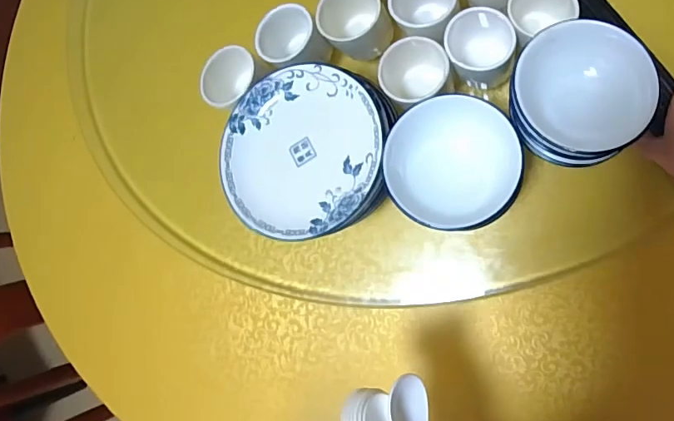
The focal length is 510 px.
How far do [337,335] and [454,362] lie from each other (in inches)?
5.19

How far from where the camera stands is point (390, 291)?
52.5 centimetres

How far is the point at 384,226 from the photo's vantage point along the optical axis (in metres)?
0.53

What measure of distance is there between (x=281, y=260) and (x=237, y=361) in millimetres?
137

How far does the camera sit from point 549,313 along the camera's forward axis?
47.8cm

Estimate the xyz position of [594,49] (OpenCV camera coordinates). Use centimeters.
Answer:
(19.1, -13.3, 35.0)

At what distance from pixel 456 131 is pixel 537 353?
246mm

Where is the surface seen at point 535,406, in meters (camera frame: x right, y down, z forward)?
(0.201, 0.203, 0.473)

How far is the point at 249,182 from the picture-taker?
0.48 meters

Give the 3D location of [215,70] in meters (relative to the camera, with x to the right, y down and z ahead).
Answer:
(-0.137, -0.151, 0.530)

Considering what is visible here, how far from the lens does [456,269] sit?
50.1 centimetres

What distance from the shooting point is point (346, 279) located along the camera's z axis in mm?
541

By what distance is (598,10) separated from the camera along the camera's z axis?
44.1 centimetres

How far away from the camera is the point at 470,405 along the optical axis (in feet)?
1.62

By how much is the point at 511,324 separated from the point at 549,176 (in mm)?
156

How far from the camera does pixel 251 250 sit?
0.58 m
